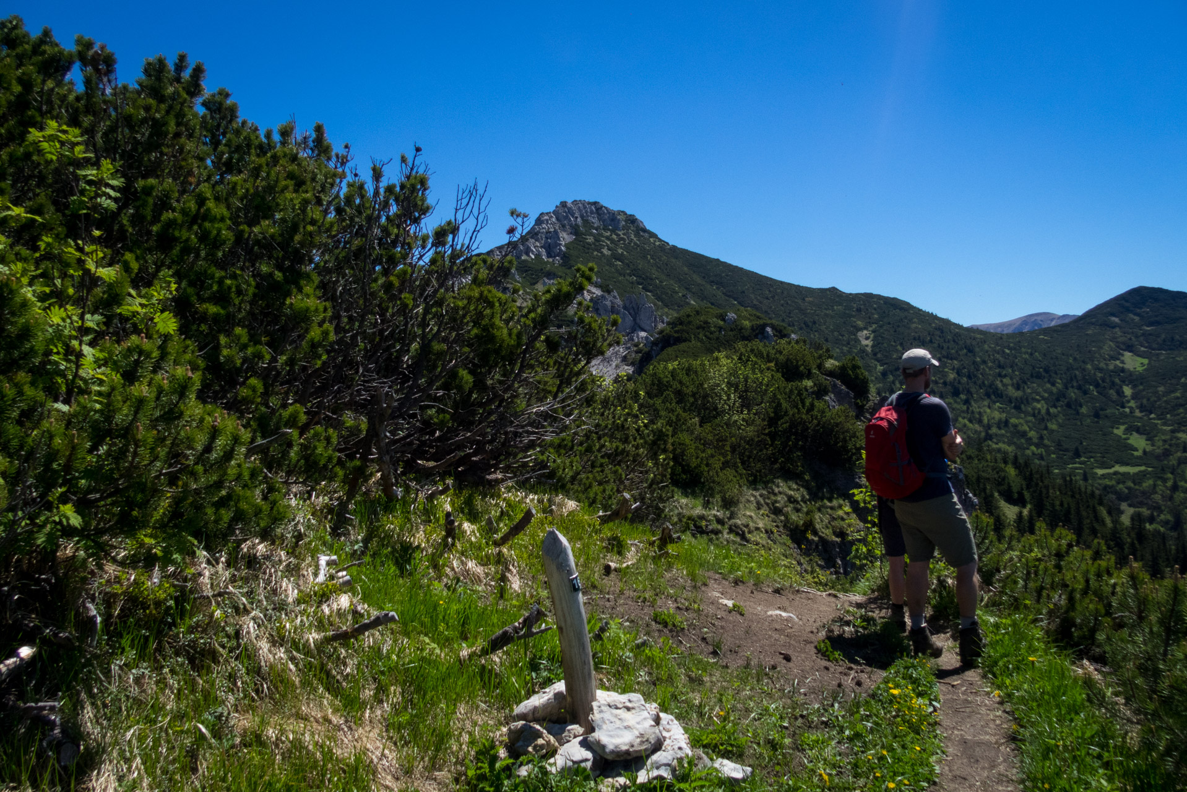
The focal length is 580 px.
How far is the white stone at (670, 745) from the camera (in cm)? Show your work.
Endpoints: (666, 712), (639, 783)
Actual size ≈ 33.6 cm
Size in pixels = √((666 − 639)² + (783 − 712)²) = 76 px
Distance = focal length × actual size / size in pixels = 580 × 33.6 / 76 = 256.4 cm
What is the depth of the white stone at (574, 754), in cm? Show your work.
Endpoints: (546, 762), (603, 762)
Actual size ≈ 24.2 cm
Size in pixels = 603 − 546 = 57 px
Distance = focal length × actual size / size in pixels = 580 × 24.2 / 57 = 246.2 cm
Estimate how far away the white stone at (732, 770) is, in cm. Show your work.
Endpoints: (713, 762), (751, 775)
Actual size ≈ 18.4 cm
Size in pixels = √((751 − 713)² + (775 − 762)²) = 40 px
Distance = focal length × actual size / size in pixels = 580 × 18.4 / 40 = 266.8 cm
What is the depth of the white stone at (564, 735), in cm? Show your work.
Endpoints: (544, 728), (584, 730)
Actual size ≈ 18.5 cm
Size in pixels = √((584 − 544)² + (730 − 728)²) = 40 px
Distance = focal length × actual size / size in pixels = 580 × 18.5 / 40 = 268.2 cm
